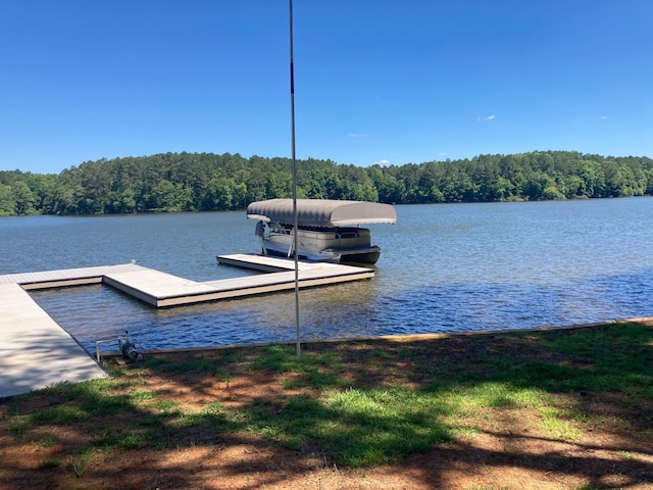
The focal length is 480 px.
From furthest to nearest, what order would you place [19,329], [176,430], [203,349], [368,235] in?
[368,235], [19,329], [203,349], [176,430]

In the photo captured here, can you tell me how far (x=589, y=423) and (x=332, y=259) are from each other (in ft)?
61.0

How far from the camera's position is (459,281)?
19375mm

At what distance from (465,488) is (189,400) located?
357 cm

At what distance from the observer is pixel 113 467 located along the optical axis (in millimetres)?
4273

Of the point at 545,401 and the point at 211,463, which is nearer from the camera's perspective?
the point at 211,463

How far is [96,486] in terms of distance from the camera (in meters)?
3.95

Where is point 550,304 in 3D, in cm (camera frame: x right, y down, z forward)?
(699, 186, 1492)

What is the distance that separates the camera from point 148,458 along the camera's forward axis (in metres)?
4.42

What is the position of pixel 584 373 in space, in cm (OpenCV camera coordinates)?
(352, 175, 654)

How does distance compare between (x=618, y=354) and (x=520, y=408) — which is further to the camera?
(x=618, y=354)

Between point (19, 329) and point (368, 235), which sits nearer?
point (19, 329)

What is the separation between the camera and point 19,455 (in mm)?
4516

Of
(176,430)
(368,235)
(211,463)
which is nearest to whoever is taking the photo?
(211,463)

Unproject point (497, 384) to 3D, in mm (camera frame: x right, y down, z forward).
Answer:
(2216, 1806, 6203)

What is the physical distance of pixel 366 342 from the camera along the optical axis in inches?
361

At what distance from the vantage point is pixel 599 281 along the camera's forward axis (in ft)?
61.8

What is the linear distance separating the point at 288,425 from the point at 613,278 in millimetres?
18762

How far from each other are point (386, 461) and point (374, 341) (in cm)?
501

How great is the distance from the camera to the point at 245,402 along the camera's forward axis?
585cm

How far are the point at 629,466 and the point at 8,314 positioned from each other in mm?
13913

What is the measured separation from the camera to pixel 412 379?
6.59m

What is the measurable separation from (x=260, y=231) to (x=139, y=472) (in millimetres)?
23398
